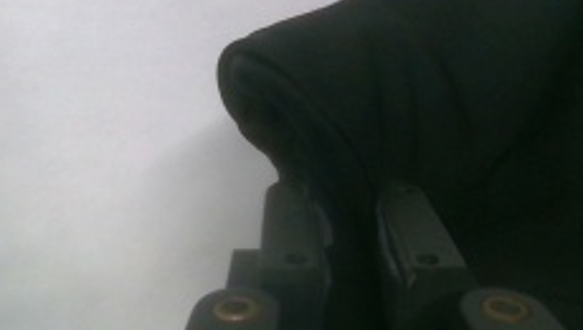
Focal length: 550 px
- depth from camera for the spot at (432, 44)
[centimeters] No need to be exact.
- 15 cm
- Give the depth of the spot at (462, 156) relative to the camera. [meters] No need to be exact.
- 0.16 m
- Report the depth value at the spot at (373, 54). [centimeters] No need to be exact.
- 14 cm
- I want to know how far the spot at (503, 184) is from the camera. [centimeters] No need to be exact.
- 16 cm
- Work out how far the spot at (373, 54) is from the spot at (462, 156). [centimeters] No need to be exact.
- 4 cm
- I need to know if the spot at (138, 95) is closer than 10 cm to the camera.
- no
